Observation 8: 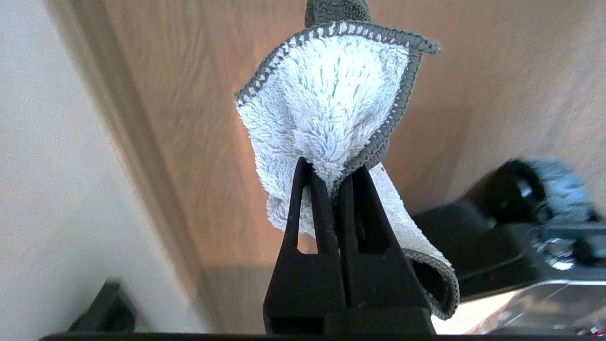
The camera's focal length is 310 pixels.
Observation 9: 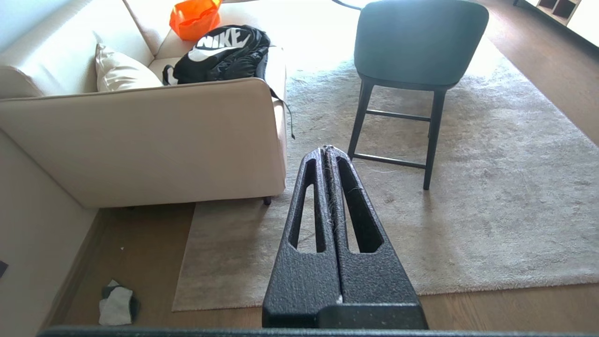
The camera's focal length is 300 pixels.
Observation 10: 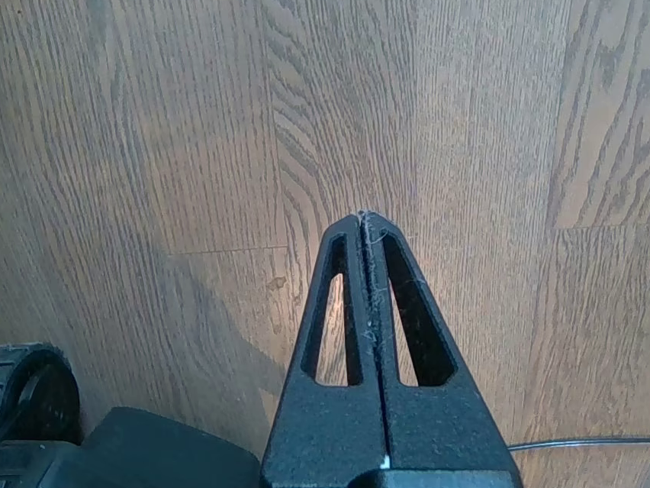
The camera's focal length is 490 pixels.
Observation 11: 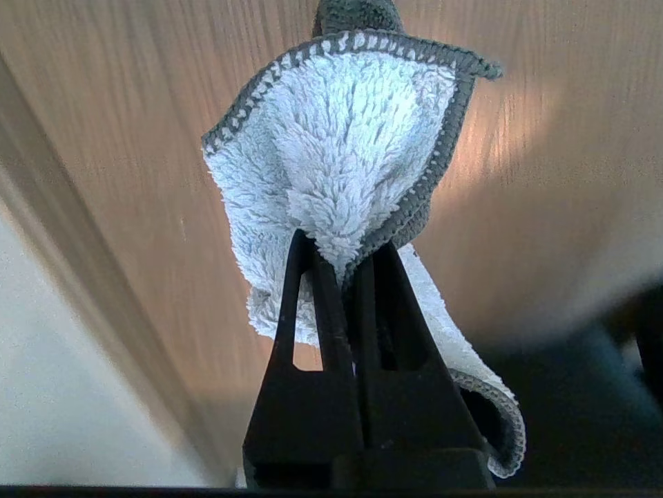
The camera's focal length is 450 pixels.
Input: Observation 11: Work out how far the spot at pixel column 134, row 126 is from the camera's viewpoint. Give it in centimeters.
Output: 36.1
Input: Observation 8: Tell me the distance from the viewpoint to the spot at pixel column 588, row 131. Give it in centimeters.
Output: 47.4
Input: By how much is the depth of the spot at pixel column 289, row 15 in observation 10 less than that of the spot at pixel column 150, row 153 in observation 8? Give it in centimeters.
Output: 8.6
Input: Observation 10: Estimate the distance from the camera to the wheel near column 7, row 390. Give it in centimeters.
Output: 43.1
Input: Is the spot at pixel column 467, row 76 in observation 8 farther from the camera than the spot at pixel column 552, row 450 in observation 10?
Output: No.
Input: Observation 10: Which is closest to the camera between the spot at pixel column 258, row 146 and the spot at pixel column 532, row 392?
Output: spot at pixel column 258, row 146
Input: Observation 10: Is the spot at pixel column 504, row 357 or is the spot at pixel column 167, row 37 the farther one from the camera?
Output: spot at pixel column 504, row 357
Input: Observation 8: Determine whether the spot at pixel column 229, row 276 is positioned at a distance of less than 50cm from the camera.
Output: No.
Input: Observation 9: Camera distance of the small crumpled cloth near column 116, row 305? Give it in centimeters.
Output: 107.4
